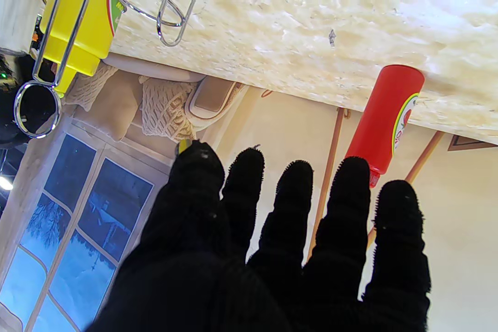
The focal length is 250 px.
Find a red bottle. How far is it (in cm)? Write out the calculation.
Location: (400, 81)
Opposite edges: (362, 115), (402, 132)
Size in pixels = sqrt((402 - 362)^2 + (132 - 115)^2) = 43 px
Real size ≈ 4.5 cm
Distance from the camera = focal length * real size / size in pixels = 250 * 4.5 / 43 = 26.2 cm
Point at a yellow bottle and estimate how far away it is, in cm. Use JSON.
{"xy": [84, 63], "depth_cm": 20.3}
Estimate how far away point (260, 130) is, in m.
0.568
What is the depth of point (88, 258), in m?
0.637
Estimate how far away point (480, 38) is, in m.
0.186
